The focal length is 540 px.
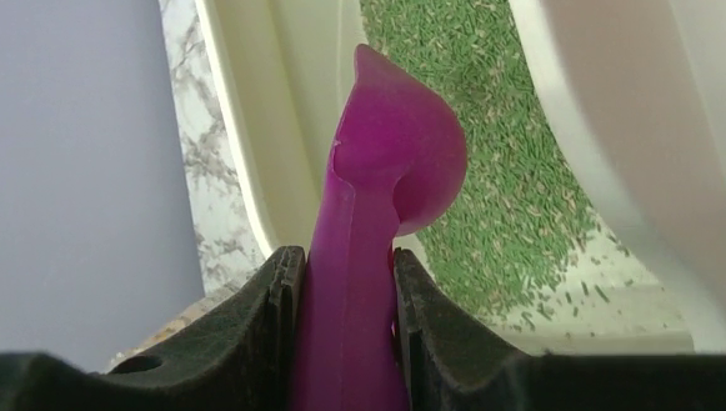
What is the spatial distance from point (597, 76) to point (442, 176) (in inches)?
2.17

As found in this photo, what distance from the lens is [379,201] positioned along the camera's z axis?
0.496 feet

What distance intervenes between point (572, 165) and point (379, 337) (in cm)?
8.1

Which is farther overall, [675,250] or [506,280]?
[506,280]

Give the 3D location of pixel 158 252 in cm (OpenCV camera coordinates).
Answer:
(-33.2, 7.7, 88.3)

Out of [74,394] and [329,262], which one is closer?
[74,394]

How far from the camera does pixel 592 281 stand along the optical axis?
0.31 meters

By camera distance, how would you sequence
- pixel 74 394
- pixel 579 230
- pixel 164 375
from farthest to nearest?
pixel 579 230
pixel 164 375
pixel 74 394

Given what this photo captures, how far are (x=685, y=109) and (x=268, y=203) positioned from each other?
0.23 m

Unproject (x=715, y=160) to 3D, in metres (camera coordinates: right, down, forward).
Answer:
(0.111, -0.014, 0.168)

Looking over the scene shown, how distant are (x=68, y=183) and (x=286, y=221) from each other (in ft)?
1.98

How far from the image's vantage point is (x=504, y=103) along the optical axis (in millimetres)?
327

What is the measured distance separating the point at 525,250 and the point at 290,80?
7.84 inches

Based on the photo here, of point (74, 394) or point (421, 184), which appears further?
point (421, 184)

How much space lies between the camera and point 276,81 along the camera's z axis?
373 mm

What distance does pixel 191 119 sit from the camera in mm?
792

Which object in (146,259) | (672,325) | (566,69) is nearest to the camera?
(566,69)

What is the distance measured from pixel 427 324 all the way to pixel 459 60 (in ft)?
0.94

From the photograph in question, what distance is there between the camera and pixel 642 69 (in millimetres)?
162

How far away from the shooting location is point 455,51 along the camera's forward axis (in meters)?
0.35

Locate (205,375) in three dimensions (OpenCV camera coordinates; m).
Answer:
(-0.018, 0.019, 0.063)

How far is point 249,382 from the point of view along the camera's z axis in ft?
0.25

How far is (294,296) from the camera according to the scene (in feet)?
0.38
